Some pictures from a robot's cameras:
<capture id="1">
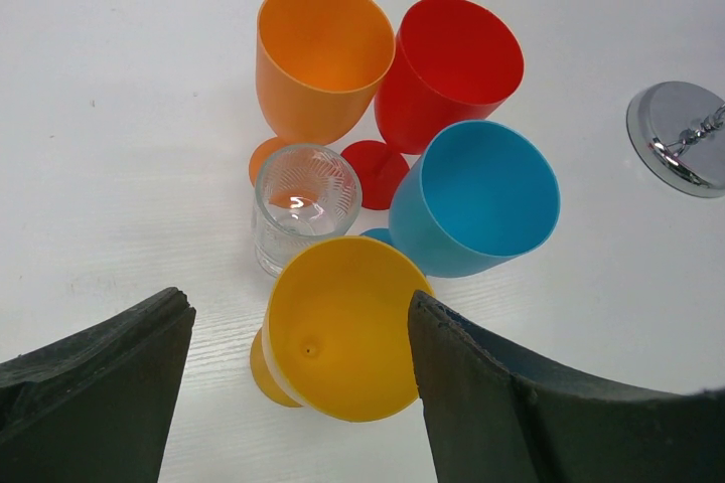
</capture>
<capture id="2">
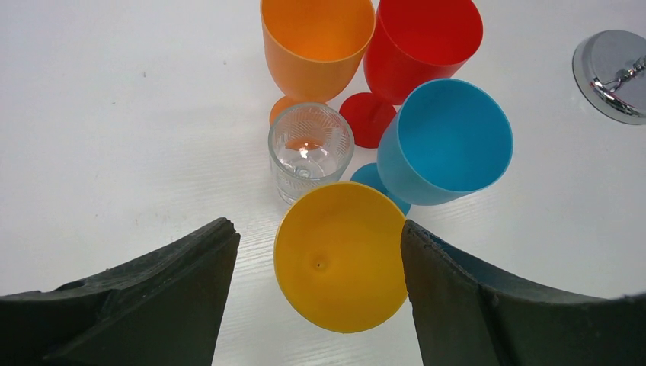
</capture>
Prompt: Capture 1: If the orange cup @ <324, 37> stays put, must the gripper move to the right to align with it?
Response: Yes

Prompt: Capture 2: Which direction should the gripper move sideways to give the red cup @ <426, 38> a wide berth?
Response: Left

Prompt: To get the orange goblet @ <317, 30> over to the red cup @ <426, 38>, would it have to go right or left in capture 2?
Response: Right

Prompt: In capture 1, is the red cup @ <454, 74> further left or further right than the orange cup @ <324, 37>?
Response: Right

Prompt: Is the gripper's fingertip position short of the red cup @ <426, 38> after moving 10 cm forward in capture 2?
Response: Yes

